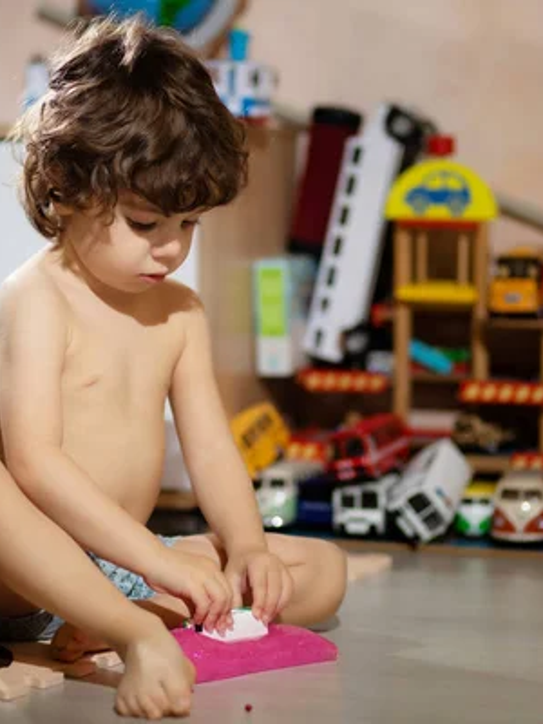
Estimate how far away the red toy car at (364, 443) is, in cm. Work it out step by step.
Endpoints: (329, 443), (410, 443)
Actual size ≈ 8.0 cm
Apparent size = 410 - 329 = 81 px
Focal length ≈ 2500 px
Distance = focal length × actual size / apparent size = 2500 × 8.0 / 81 = 246.9 cm
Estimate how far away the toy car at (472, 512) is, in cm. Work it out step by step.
Endpoints: (480, 479), (469, 538)
Actual size ≈ 5.9 cm
Apparent size = √((480 - 469)² + (538 - 479)²) = 60 px
Distance = focal length × actual size / apparent size = 2500 × 5.9 / 60 = 245.8 cm
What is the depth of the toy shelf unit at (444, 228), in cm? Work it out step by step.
Endpoints: (442, 134), (400, 416)
Actual size ≈ 29.4 cm
Apparent size = √((442 - 400)² + (416 - 134)²) = 285 px
Distance = focal length × actual size / apparent size = 2500 × 29.4 / 285 = 257.9 cm
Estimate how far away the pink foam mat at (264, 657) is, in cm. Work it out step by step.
Endpoints: (185, 655), (338, 649)
Actual size ≈ 12.0 cm
Apparent size = √((338 - 185)² + (655 - 649)²) = 153 px
Distance = focal length × actual size / apparent size = 2500 × 12.0 / 153 = 196.1 cm
